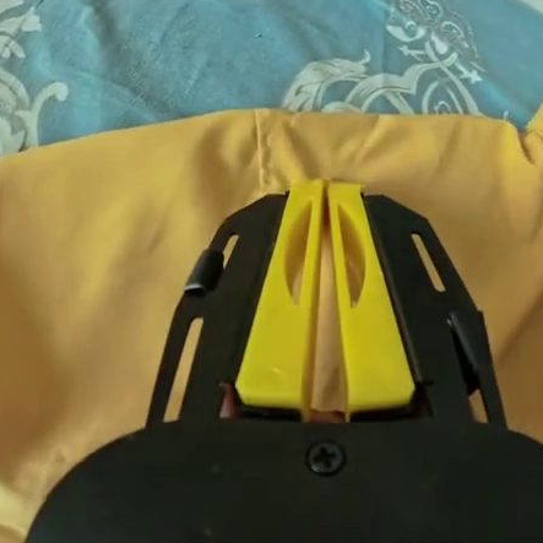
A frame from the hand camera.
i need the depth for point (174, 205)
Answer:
It's about 17.7 cm away.
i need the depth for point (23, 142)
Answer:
It's about 17.1 cm away.
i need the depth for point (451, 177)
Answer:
It's about 20.1 cm away.
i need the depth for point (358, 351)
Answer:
It's about 7.3 cm away.
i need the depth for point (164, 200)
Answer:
It's about 17.7 cm away.
